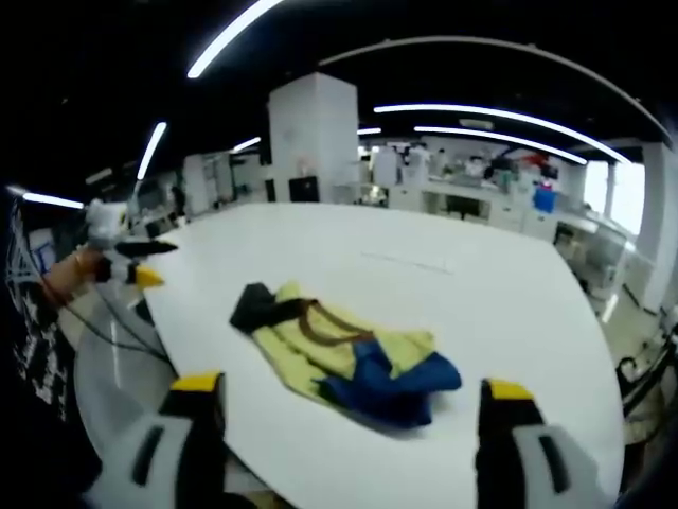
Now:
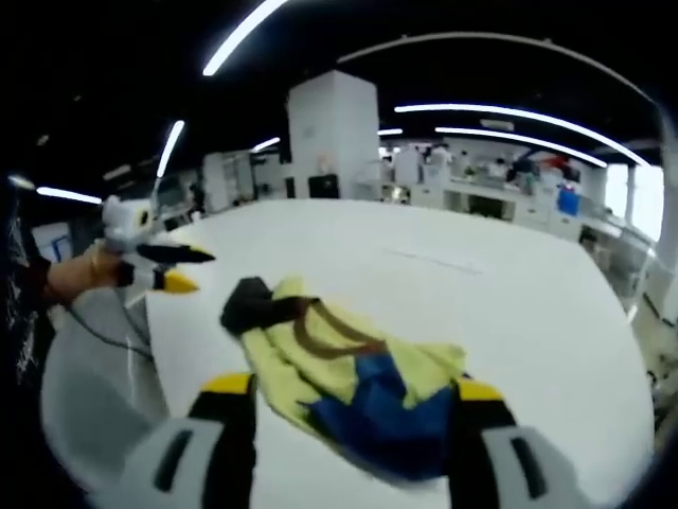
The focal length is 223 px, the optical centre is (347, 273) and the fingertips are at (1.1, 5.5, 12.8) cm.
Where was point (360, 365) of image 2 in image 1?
[357, 349]
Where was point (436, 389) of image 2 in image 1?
[414, 364]
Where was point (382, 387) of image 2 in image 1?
[374, 365]
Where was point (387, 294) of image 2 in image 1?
[371, 293]
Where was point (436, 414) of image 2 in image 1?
[415, 382]
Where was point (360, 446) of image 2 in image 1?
[363, 409]
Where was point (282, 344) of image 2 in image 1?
[290, 337]
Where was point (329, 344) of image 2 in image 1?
[330, 335]
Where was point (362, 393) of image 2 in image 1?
[360, 370]
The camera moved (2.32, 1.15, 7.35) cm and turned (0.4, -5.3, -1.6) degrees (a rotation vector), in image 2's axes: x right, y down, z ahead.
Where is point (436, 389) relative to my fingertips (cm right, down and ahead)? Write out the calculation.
Same point in image 1: (414, 364)
Lens distortion: too large to triangulate
Depth ~ 18.6 cm
Right of the camera ~ 8.9 cm
Down from the camera ~ 11.5 cm
From the fingertips = (right, down, depth) - fingertips = (8.9, 11.5, 18.6) - (1.1, 5.5, 12.8) = (7.8, 6.0, 5.8) cm
Would the fingertips close on that exact spot? no
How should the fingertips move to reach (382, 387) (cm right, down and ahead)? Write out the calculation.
Same point in image 1: (374, 365)
Lens distortion: too large to triangulate
Depth ~ 18.3 cm
Right of the camera ~ 3.3 cm
Down from the camera ~ 10.4 cm
From the fingertips = (right, down, depth) - fingertips = (3.3, 10.4, 18.3) - (1.1, 5.5, 12.8) = (2.2, 4.9, 5.5) cm
Would the fingertips close on that exact spot? no
